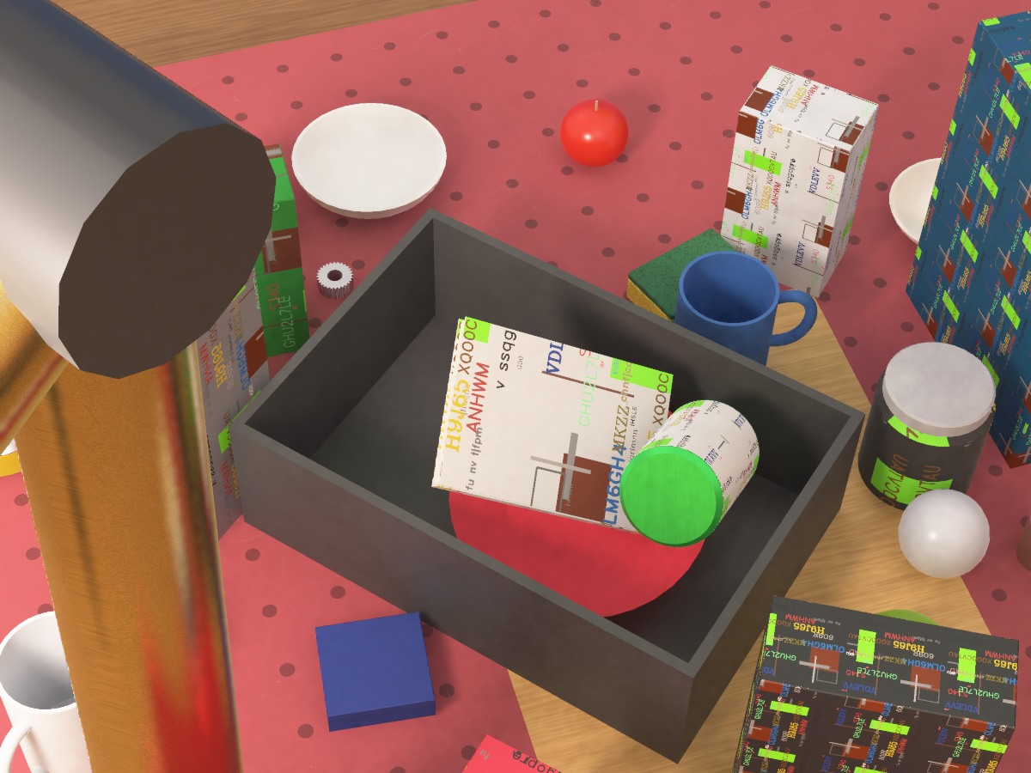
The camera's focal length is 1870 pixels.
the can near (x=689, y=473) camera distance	126 centimetres
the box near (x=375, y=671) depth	133 centimetres
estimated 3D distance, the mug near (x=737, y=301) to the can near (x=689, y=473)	30 centimetres
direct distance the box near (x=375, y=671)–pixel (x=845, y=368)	48 centimetres
